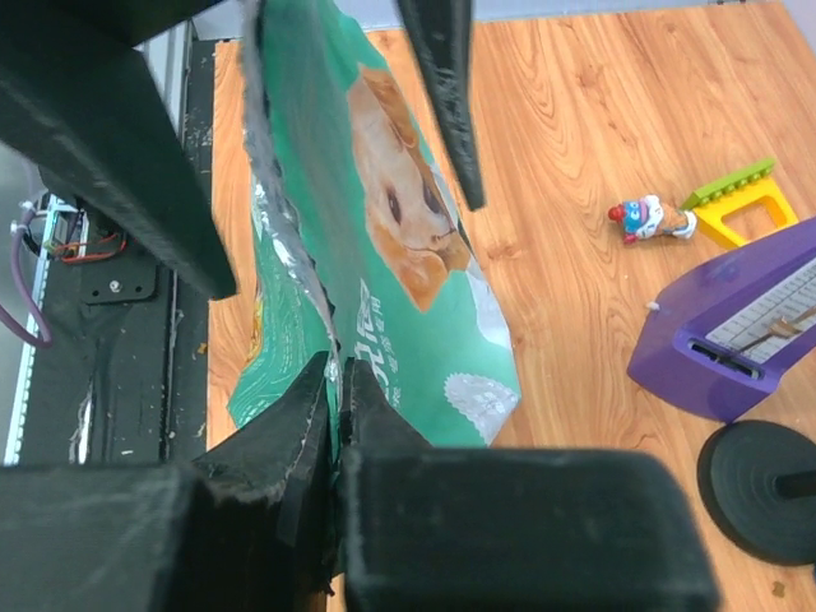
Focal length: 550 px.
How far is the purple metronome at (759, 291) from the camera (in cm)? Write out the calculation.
Real span: about 8.8 cm
Edges: (723, 253), (813, 347)
Apparent span = sqrt((813 - 723)^2 + (347 - 253)^2) = 130 px
Distance = focal length * real span / apparent span = 550 * 8.8 / 130 = 37.2 cm
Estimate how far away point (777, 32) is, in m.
0.657
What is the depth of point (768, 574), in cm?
41.3
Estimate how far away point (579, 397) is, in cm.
47.2
